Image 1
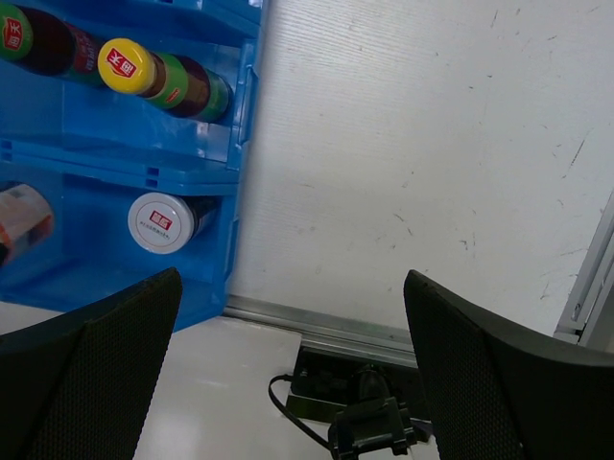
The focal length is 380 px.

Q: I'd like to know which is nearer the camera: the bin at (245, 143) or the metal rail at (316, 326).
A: the bin
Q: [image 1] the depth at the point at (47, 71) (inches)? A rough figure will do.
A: 13in
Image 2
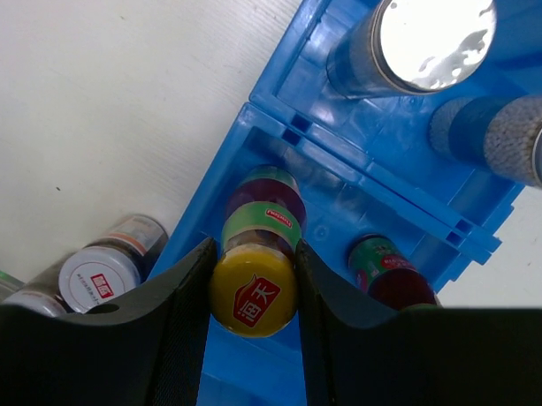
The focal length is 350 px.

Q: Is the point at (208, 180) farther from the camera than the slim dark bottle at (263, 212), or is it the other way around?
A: the point at (208, 180)
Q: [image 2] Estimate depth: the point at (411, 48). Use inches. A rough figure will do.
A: 7in
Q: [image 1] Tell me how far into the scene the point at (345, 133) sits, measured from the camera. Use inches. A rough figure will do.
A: 17in
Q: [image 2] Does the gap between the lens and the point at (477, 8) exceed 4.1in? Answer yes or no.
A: yes
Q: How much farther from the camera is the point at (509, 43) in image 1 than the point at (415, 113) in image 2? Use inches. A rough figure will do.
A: 3in
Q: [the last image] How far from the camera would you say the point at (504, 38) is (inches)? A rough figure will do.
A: 10in
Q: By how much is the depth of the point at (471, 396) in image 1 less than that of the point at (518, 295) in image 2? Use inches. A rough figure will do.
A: 11in
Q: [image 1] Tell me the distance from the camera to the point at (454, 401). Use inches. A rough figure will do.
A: 4in
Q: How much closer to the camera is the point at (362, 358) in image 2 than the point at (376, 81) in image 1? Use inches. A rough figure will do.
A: 14in
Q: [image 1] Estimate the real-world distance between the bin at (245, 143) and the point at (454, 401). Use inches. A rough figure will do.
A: 13in
